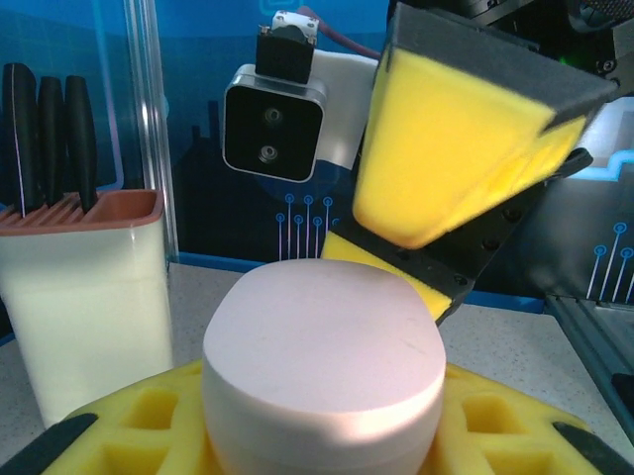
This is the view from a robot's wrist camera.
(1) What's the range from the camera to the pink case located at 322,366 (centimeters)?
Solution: 5.2 cm
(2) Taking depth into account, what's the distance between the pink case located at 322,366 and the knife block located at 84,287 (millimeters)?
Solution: 322 mm
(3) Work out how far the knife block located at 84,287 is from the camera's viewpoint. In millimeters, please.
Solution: 311 mm
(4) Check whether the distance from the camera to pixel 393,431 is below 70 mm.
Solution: yes
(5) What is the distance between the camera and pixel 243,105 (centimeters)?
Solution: 15.9 cm
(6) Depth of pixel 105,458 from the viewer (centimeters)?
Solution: 5.5 cm
